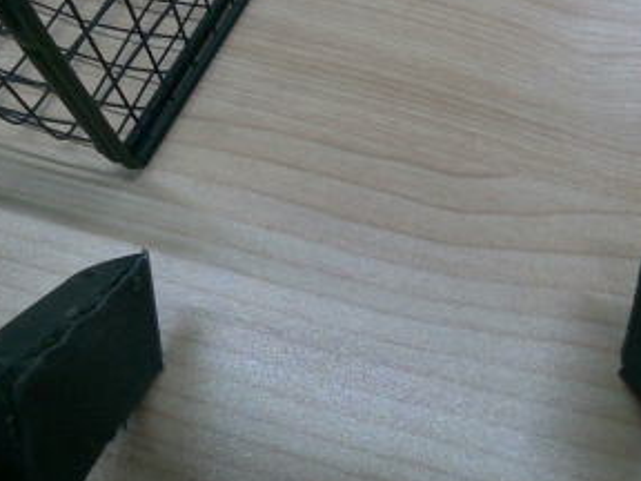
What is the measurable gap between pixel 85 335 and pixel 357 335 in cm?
5.1

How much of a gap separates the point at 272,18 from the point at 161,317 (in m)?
0.091

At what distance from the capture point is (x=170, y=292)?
104 mm

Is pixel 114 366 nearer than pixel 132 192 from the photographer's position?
Yes

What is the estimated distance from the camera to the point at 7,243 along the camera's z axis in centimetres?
11.2

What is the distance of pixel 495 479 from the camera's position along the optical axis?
0.275 feet

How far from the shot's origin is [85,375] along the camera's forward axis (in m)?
0.064

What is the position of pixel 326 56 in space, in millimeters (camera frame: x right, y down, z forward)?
(2, -51, 133)

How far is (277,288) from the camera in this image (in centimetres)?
10.3

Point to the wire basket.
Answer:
(116,141)

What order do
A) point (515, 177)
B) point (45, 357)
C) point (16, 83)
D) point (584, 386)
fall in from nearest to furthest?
point (45, 357), point (584, 386), point (515, 177), point (16, 83)

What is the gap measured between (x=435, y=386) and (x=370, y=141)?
0.060 meters

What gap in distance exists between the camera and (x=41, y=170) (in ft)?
0.395

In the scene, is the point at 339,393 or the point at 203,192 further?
the point at 203,192

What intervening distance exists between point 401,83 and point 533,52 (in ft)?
0.128

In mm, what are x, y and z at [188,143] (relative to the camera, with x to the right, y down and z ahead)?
(-32, -24, 122)

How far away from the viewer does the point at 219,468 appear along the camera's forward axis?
8.8 cm

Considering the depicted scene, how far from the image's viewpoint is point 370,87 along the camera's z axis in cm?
12.7
